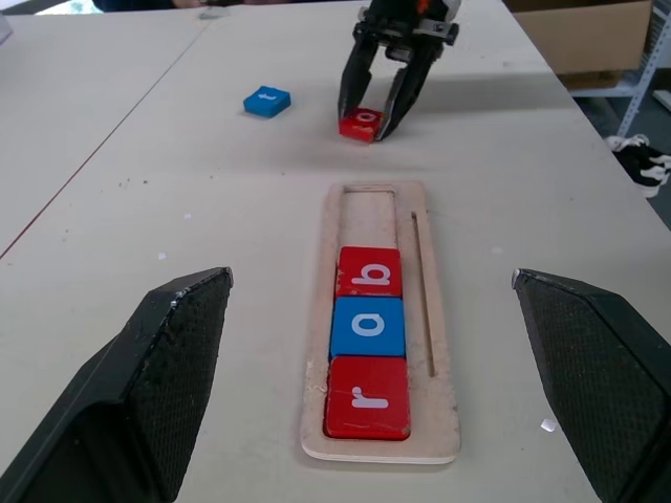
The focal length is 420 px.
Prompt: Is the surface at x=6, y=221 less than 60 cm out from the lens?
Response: yes

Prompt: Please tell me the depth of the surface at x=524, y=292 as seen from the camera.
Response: 9.8 cm

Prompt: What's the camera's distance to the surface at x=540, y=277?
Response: 9.2 cm

